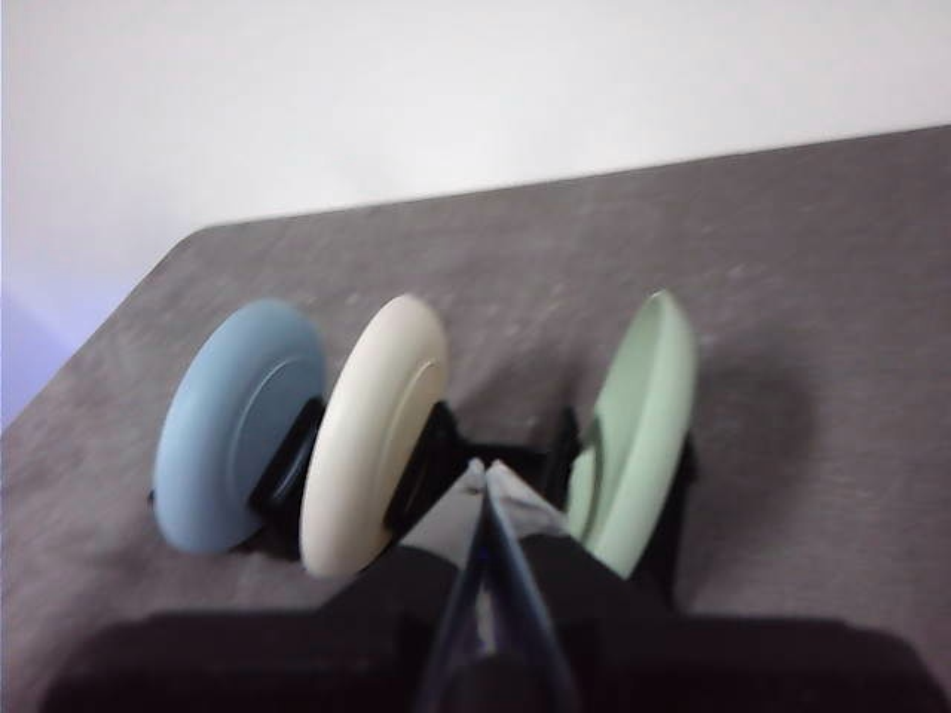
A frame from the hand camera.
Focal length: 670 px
The lateral shift required before the jaws line up with the blue plate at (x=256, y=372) is sixteen centimetres to the left.
Along where the gripper points, the separation between its tips and the blue plate is thirty-one centimetres.
